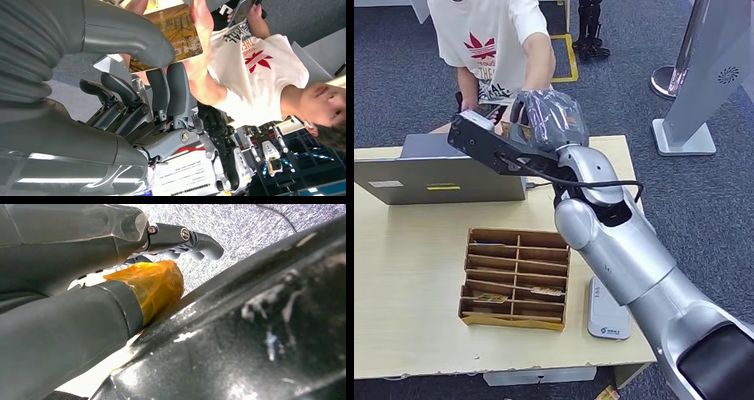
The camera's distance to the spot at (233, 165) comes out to 6 ft.
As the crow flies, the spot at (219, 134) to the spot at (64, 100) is 6 ft.
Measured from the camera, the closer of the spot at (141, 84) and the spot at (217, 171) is the spot at (217, 171).
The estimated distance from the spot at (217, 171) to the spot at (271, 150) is 9 ft.
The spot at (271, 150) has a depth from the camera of 12 ft.
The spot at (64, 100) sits 7 ft from the camera.
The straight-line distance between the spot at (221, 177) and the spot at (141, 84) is 4 ft.
